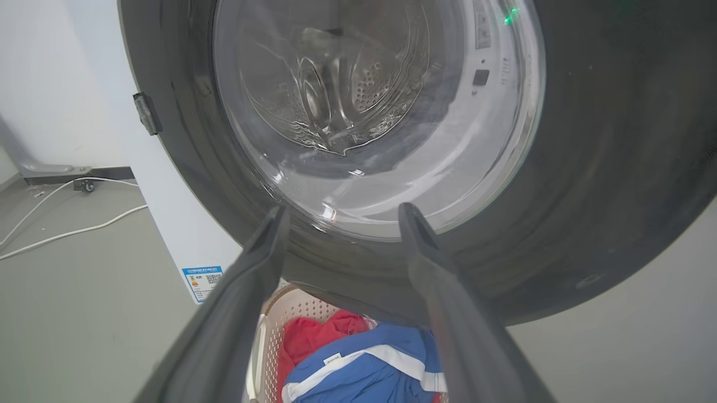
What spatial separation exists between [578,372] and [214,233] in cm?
73.7

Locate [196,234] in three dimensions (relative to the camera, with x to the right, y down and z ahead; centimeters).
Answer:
(-26.6, 6.9, 45.5)

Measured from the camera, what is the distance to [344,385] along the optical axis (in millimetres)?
394

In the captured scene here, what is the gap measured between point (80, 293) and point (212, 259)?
1.330 feet

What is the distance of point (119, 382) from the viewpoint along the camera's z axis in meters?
0.464

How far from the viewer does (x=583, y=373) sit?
514 mm

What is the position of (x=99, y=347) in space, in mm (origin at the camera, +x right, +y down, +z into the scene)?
(-503, 304, 511)

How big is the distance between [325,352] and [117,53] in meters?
0.468

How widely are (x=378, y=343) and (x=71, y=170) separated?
1.145 metres

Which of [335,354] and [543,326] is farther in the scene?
[543,326]

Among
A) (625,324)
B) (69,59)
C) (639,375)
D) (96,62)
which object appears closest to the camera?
(96,62)

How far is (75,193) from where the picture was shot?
0.901 m

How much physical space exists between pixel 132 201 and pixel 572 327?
1.279 meters

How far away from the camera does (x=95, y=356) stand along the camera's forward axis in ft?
1.629

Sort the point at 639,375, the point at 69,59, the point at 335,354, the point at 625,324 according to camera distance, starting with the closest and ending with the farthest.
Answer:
1. the point at 335,354
2. the point at 639,375
3. the point at 625,324
4. the point at 69,59

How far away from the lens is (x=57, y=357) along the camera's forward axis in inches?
19.21

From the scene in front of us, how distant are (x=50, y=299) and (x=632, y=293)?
140.9cm

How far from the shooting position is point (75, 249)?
0.708m

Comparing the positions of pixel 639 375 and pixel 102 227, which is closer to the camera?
pixel 639 375

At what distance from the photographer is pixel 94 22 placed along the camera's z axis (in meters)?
0.273

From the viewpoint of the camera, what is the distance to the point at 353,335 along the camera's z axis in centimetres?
43.2

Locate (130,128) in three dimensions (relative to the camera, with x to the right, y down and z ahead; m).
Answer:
(-0.285, -0.082, 0.339)

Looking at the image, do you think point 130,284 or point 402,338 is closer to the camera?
point 402,338
